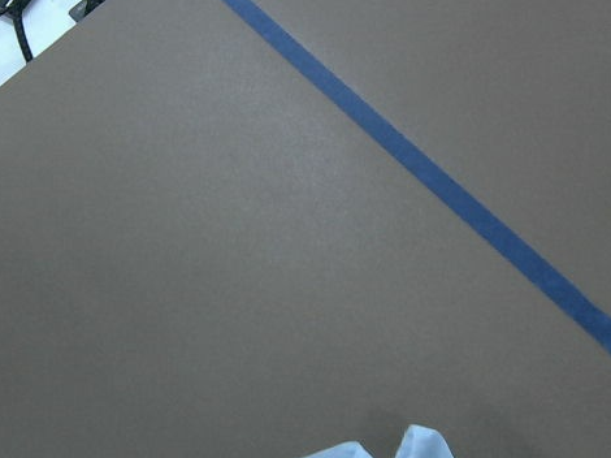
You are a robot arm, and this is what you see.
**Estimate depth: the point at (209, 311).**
0.249 m

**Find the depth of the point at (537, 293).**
0.228 m

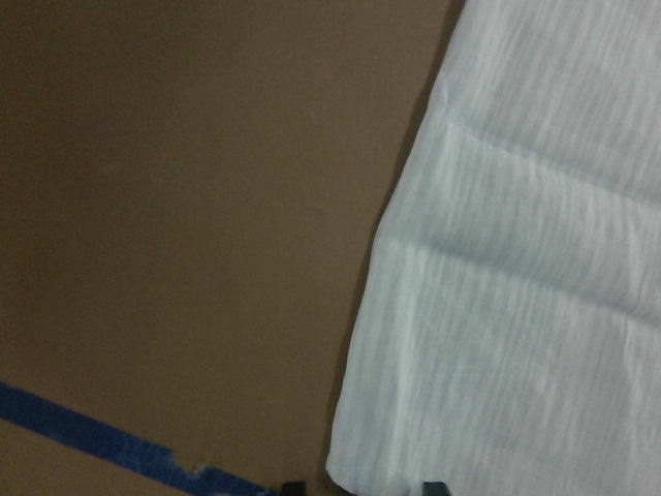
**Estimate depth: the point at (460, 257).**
0.162 m

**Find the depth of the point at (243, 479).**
0.150 m

